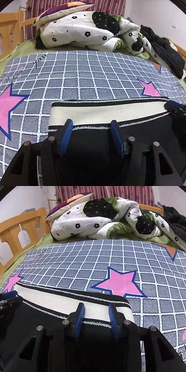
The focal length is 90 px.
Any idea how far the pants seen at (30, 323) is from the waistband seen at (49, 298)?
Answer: 61mm
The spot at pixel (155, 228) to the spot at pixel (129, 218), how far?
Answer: 177mm
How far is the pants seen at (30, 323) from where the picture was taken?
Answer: 112mm
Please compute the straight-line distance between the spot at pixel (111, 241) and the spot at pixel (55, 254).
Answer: 260mm
